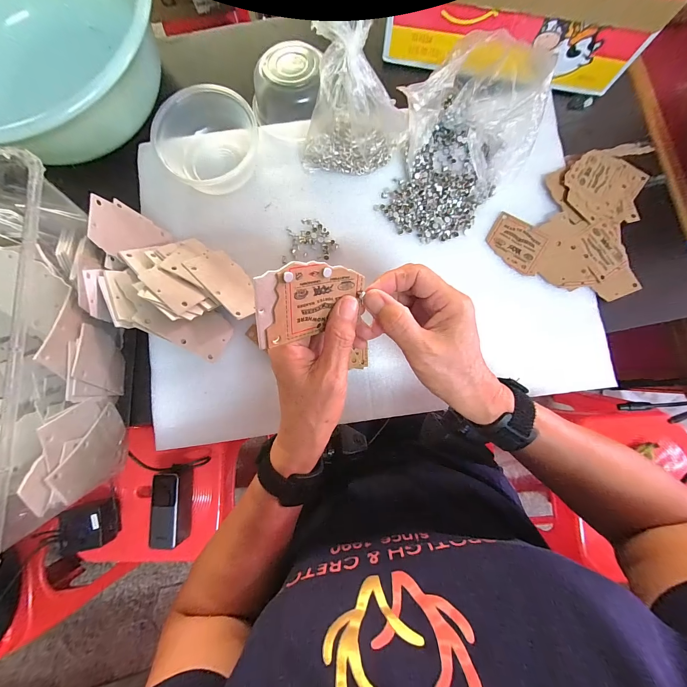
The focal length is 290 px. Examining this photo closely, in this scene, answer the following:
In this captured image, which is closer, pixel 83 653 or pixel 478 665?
pixel 478 665

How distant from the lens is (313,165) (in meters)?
0.350

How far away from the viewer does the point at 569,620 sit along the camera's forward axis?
15.4 centimetres

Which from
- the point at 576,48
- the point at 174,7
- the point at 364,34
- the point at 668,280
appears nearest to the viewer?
the point at 364,34

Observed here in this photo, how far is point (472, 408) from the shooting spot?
22.9 cm

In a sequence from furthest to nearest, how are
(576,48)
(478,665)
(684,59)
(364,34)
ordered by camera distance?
(684,59)
(576,48)
(364,34)
(478,665)

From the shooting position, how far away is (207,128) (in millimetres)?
339

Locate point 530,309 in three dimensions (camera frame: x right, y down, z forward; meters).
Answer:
(0.223, -0.040, 0.347)

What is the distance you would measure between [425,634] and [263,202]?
16.19 inches

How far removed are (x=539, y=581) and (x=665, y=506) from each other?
5.63 inches

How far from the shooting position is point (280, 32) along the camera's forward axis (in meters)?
0.400

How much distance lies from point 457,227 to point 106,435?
17.26 inches

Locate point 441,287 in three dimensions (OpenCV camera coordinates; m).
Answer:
(0.073, -0.042, 0.217)

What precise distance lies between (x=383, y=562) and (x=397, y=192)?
1.209 feet

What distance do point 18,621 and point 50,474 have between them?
76.8 cm

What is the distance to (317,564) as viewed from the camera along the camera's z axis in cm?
22.8

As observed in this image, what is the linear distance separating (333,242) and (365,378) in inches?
6.44

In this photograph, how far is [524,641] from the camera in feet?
0.501

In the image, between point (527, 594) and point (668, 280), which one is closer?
point (527, 594)

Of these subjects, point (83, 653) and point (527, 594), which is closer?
point (527, 594)

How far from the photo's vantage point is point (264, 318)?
0.624 ft

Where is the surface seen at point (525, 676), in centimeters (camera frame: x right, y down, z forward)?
(8.8, 16.2, 14.1)

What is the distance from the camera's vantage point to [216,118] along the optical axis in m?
0.336
